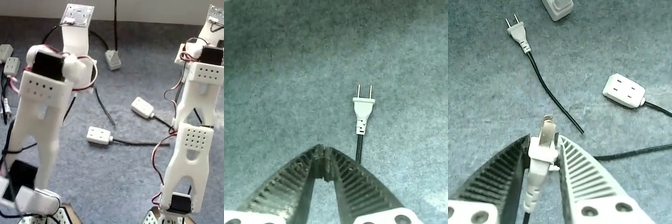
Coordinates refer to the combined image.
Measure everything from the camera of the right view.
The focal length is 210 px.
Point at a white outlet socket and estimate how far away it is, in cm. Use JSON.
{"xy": [623, 90], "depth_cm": 26.7}
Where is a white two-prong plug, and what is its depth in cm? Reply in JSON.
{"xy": [538, 164], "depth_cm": 11.5}
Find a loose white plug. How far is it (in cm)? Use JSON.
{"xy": [517, 32], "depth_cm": 27.0}
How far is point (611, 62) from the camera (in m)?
0.286
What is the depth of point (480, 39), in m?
0.279
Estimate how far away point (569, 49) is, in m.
0.284
